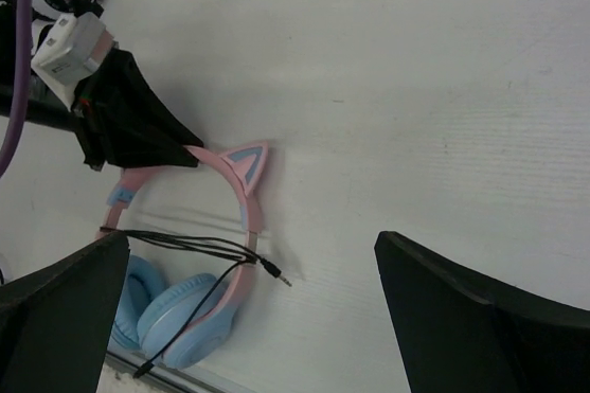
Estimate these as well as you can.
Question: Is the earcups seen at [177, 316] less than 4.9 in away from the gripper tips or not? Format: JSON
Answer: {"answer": false}

